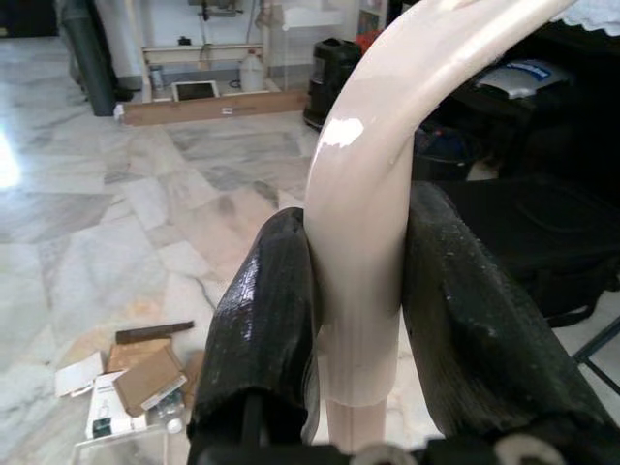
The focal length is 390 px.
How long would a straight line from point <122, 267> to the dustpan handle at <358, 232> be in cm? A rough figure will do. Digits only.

118

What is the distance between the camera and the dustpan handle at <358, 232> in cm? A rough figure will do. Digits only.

7

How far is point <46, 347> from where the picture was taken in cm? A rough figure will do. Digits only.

90

